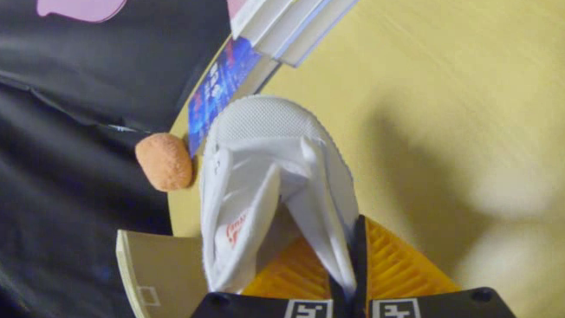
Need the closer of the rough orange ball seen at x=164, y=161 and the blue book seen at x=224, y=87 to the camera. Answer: The blue book
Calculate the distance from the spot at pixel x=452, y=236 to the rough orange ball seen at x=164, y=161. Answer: 539 millimeters
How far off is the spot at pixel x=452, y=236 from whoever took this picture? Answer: 182 millimeters
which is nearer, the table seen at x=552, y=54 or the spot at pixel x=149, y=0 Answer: The table seen at x=552, y=54
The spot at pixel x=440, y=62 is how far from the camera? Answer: 206 millimeters
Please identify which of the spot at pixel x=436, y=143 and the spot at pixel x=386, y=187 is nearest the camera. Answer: The spot at pixel x=436, y=143
